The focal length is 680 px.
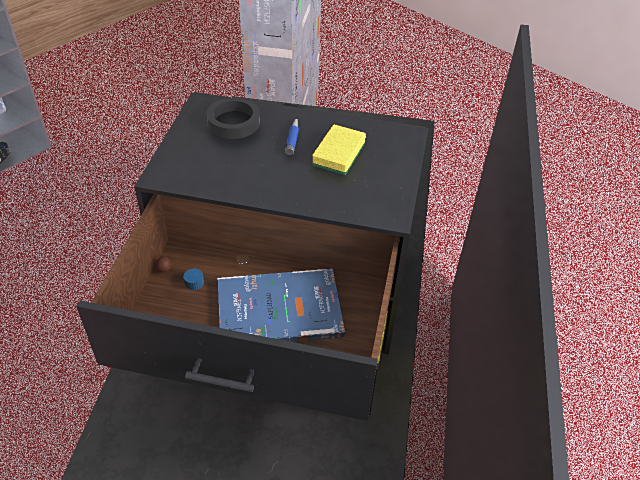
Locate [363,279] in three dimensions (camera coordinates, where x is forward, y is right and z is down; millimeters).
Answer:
(1270, 81, 73)

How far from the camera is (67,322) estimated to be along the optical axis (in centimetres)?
228.8

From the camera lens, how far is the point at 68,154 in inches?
113.75

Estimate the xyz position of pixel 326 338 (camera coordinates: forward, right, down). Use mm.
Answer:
(1174, 11, 169)

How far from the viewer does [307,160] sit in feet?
4.085

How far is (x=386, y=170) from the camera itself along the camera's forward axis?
1.232 m

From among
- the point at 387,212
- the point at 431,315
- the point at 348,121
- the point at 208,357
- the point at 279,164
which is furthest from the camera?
the point at 431,315

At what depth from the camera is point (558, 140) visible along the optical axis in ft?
10.004

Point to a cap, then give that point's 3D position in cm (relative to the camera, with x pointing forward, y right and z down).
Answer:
(193, 279), at (123.3, -22.8, 7.1)

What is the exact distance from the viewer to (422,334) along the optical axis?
229.4cm

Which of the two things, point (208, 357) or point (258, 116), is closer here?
point (208, 357)

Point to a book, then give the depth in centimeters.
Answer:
(282,305), 120.2 centimeters

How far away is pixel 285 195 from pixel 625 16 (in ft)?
8.237

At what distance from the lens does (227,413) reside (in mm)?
1273

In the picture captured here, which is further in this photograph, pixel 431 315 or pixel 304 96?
pixel 304 96

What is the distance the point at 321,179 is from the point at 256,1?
125.4 cm

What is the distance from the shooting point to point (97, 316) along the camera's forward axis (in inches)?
40.30

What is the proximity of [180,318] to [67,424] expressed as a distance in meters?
1.059

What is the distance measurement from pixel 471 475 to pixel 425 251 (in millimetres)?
1169
